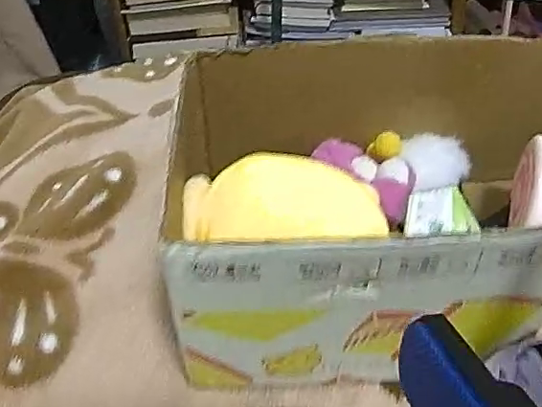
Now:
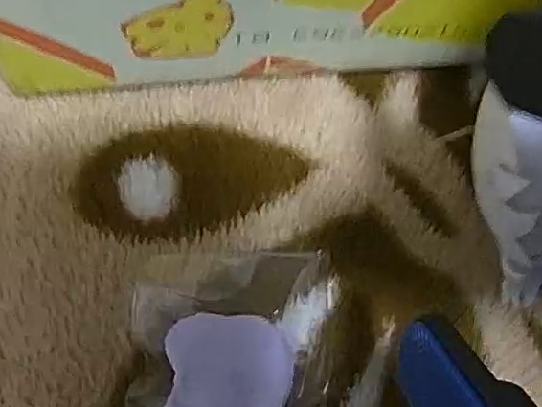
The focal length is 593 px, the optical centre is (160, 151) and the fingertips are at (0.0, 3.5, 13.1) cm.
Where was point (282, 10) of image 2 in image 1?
[348, 355]
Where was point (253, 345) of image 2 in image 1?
out of view
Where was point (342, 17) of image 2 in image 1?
[381, 357]
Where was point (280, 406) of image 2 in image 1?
out of view
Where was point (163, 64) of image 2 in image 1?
[280, 378]
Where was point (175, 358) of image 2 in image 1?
out of view
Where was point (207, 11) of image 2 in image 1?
[307, 355]
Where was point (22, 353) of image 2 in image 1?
out of view
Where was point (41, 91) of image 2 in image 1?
[209, 386]
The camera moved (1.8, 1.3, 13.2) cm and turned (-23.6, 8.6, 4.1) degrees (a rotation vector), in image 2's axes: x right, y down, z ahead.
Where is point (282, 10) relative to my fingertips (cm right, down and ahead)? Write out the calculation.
Match in image 1: (348, 355)
Lens distortion: too large to triangulate
Depth by eye ≈ 13.7 cm
Right of the camera ≈ 2.9 cm
Down from the camera ≈ -3.4 cm
From the fingertips = (right, down, depth) − fingertips = (2.9, -3.4, 13.7) − (0.0, 3.5, 13.1) = (2.9, -6.9, 0.6) cm
Between the fingers? no
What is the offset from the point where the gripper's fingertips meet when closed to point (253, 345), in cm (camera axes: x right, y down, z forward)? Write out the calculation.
Match in image 1: out of view, so can't triangulate
Depth by eye ≈ 12.7 cm
Right of the camera ≈ 2.1 cm
Down from the camera ≈ 4.3 cm
From the fingertips = (right, down, depth) − fingertips = (2.1, 4.3, 12.7) − (0.0, 3.5, 13.1) = (2.1, 0.8, -0.4) cm
Between the fingers? maybe
